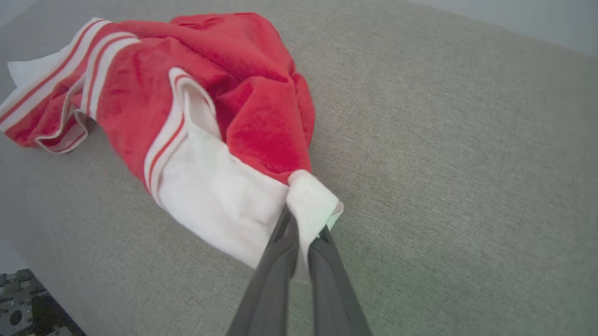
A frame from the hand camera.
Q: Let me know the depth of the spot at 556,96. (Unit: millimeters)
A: 205 mm
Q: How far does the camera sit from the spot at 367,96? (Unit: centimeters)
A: 20.8 cm
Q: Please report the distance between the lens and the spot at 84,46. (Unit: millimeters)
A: 226 mm
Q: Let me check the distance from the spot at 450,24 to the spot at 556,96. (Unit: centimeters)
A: 12.9 cm
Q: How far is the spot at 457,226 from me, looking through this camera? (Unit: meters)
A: 0.160 m
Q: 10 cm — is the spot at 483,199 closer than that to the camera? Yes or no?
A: no
